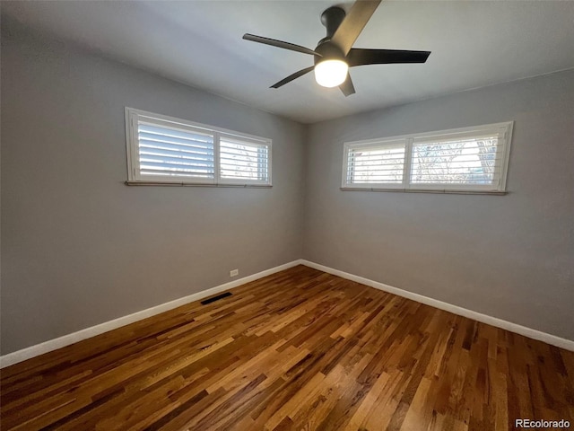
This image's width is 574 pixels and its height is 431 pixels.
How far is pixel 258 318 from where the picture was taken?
2.43 m

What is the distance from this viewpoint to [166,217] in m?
2.45

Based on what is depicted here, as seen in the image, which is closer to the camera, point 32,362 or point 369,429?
point 369,429

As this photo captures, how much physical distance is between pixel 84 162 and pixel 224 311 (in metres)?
1.97

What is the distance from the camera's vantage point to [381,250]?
318 cm

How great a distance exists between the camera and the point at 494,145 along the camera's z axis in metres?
2.33

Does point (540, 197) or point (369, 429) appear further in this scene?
point (540, 197)

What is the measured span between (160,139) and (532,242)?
387cm

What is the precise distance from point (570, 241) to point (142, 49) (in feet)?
13.5

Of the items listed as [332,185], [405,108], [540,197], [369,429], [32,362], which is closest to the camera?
[369,429]

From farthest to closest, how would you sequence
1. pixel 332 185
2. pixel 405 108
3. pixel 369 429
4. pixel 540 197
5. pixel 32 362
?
1. pixel 332 185
2. pixel 405 108
3. pixel 540 197
4. pixel 32 362
5. pixel 369 429

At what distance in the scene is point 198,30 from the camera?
161cm

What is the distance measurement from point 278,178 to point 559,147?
3.04 meters

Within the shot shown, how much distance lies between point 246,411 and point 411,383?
1204 mm

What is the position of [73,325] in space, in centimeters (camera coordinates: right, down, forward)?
(-189, 98, 198)

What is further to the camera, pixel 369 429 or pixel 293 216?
pixel 293 216

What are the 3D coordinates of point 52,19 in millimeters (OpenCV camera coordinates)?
(-1617, -1351, 1538)

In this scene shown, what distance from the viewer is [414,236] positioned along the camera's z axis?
2.88 m

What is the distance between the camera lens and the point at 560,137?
202 centimetres

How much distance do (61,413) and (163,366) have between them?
57cm

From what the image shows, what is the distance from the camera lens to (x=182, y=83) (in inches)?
95.7

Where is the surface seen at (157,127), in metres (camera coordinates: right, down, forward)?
(-1.34, -0.92, 2.31)

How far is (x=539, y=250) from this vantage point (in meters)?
2.15
